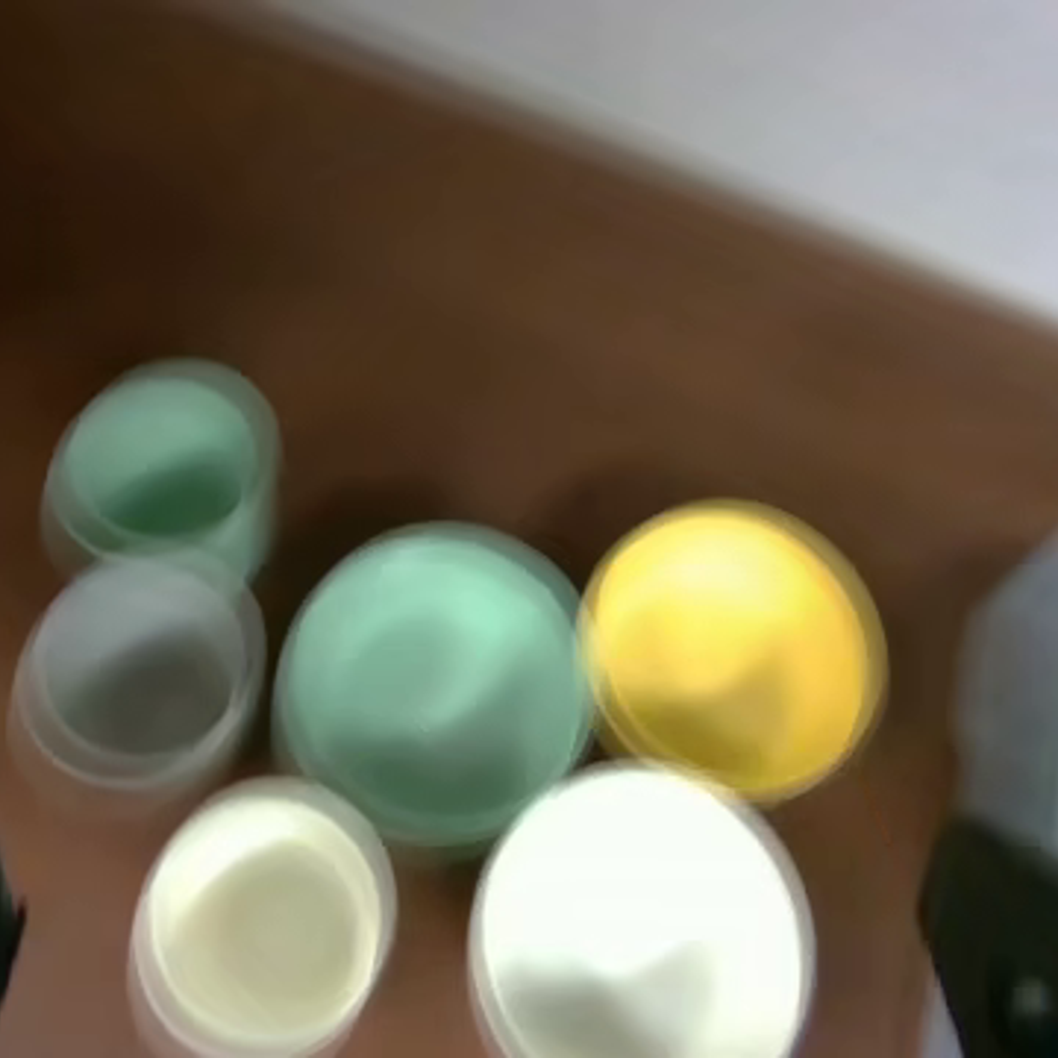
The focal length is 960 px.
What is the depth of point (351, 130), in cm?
55.5
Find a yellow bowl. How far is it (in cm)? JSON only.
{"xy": [733, 648], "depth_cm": 43.6}
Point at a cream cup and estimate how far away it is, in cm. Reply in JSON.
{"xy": [260, 912], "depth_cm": 37.3}
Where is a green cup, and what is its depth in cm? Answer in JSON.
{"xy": [163, 465], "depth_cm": 39.2}
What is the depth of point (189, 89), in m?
0.560
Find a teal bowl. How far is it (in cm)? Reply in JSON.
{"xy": [430, 677], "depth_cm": 41.8}
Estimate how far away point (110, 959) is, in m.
0.363
